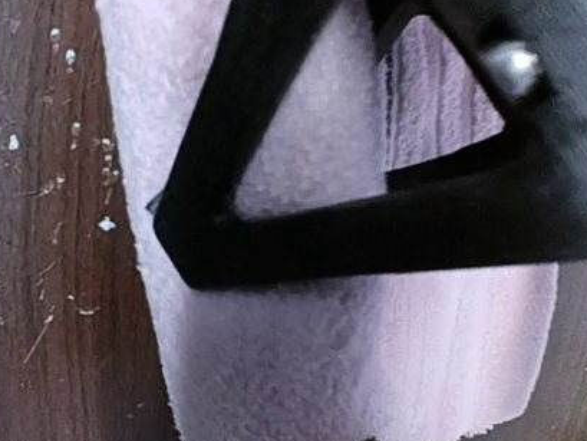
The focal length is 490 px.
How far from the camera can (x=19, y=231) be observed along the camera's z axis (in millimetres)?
98

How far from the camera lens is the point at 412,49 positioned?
0.431 feet

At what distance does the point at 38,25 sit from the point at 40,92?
0.61 inches

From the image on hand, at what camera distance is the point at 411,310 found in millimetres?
144

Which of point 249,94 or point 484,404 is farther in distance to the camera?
point 484,404

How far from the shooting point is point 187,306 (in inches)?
3.36

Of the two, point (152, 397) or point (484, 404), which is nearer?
point (152, 397)

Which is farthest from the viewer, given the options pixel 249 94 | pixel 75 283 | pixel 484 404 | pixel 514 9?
pixel 484 404

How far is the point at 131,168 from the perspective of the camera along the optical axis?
0.083 meters

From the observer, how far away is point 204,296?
84 mm

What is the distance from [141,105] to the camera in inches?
3.04

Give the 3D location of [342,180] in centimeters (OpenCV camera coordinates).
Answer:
(0.8, -0.6, 7.9)

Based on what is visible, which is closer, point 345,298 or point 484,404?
point 345,298

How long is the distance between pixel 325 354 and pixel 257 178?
34 millimetres

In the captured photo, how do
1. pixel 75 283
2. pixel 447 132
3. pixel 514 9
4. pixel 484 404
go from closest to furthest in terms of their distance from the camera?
1. pixel 514 9
2. pixel 75 283
3. pixel 447 132
4. pixel 484 404

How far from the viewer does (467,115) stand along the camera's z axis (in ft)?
0.474

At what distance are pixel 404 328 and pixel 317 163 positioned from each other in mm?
85

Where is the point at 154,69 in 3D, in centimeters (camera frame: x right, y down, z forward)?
(-2.2, -2.5, 7.4)

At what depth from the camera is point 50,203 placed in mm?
100

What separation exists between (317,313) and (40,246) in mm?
65

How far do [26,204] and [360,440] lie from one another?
0.089 m

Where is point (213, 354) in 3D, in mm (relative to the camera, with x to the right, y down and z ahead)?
(-14, 24, 86)

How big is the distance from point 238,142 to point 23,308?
73mm
